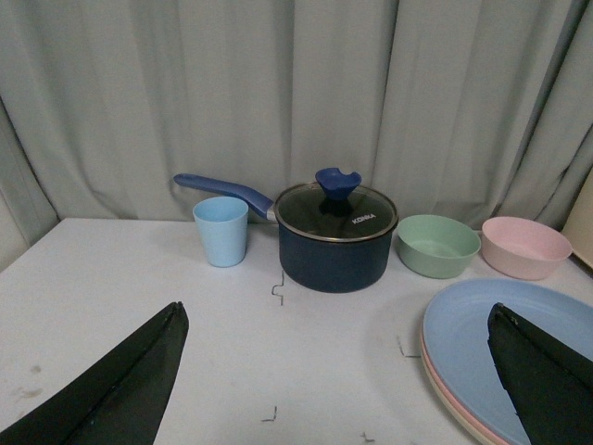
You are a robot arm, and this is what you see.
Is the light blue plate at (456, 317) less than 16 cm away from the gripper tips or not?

no

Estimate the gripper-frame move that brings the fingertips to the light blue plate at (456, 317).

right by 18.3 cm / down by 24.3 cm / forward by 25.0 cm

